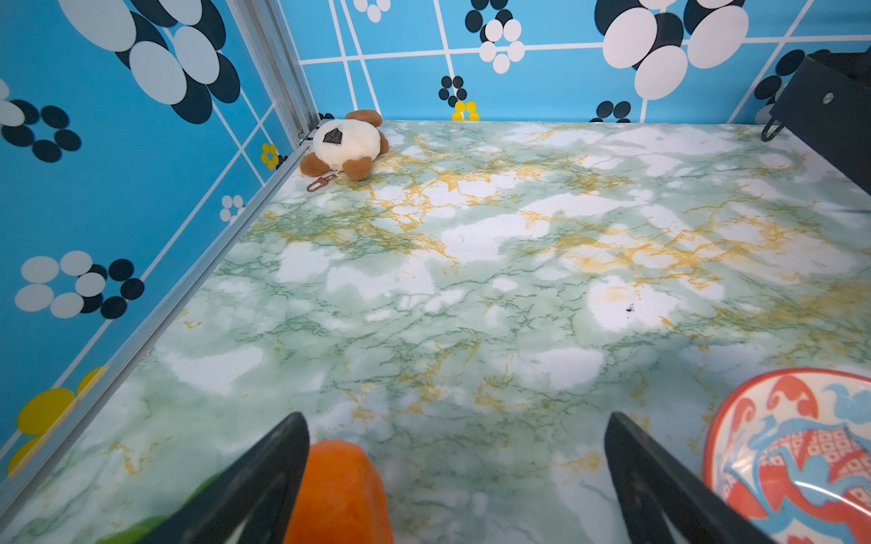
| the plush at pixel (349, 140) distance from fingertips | 11.4 inches |
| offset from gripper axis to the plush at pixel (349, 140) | left by 4.0 inches, up by 1.8 inches |
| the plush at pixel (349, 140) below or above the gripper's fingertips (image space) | above |
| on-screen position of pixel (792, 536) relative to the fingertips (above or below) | below |
